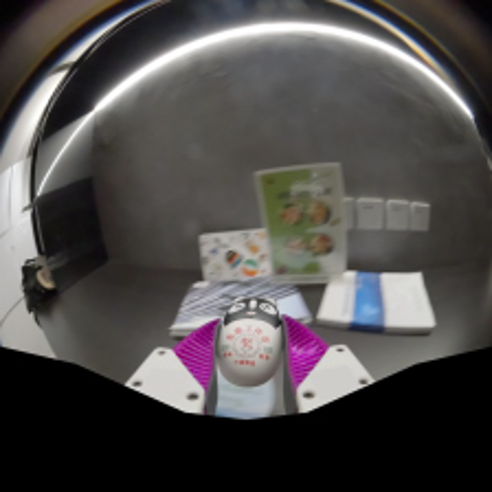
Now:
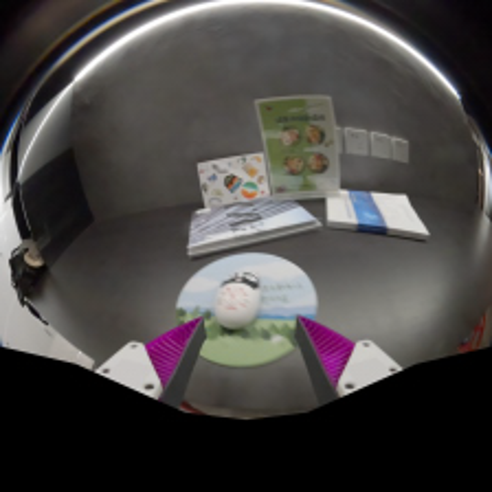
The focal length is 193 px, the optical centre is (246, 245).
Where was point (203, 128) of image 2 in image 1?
[208, 196]
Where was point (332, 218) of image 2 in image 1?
[324, 315]
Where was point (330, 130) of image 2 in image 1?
[337, 206]
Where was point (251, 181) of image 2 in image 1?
[252, 258]
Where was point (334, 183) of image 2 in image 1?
[340, 265]
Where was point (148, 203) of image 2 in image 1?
[156, 260]
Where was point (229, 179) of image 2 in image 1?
[230, 254]
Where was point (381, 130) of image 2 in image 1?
[399, 196]
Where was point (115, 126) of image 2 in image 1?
[129, 177]
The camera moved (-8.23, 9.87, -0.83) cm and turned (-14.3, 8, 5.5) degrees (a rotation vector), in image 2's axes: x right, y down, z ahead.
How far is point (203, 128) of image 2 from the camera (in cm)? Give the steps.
Same point in image 1: (208, 196)
Lens distortion: too large to triangulate
Depth by eye ≈ 53.0 cm
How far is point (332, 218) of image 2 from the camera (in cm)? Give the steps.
Same point in image 1: (324, 315)
Lens distortion: too large to triangulate
Depth by eye ≈ 41.7 cm
